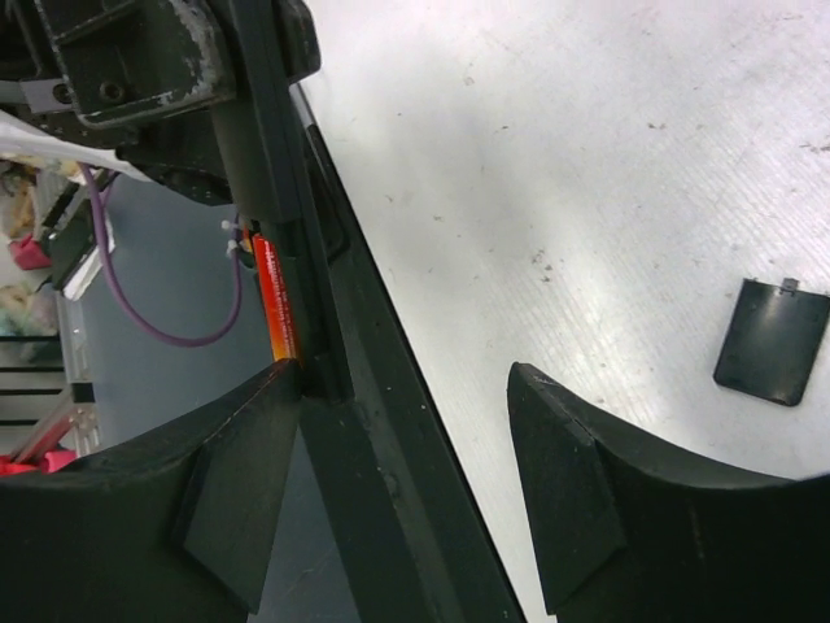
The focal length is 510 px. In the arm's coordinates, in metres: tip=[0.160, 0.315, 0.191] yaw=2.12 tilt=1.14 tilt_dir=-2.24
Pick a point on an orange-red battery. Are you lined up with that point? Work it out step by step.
Orange-red battery: at (275, 313)
Where the gripper would land if lowered vertically: (600, 383)
Error right in the image ≈ -0.022 m
Error up in the image ≈ 0.016 m
Image right, in the arm's axes = (cos(yaw), sin(yaw)) = (cos(2.12), sin(2.12)) = (-0.522, 0.853)
Image up, in the arm's axes = (-sin(yaw), cos(yaw)) = (-0.853, -0.522)
Move = error right × image right + error up × image up = -0.022 × (-0.522, 0.853) + 0.016 × (-0.853, -0.522) = (-0.002, -0.027) m
Target = tip + move = (0.160, 0.315) + (-0.002, -0.027) = (0.158, 0.288) m
Length of the move = √((-0.002)² + (-0.027)²) = 0.027 m
Lined up (within 0.02 m)? 0.027 ≥ 0.02, so no
